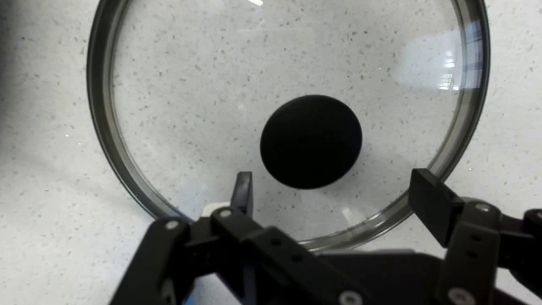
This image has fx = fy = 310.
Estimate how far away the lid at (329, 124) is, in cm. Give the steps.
Actual span: about 28.3 cm
Endpoints: (95, 124), (475, 124)
Span in pixels = 475 - 95 = 380 px
Distance = focal length * actual span / span in pixels = 310 * 28.3 / 380 = 23.1 cm
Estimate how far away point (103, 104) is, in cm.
21.1
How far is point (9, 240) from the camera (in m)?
0.259
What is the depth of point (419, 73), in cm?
23.0
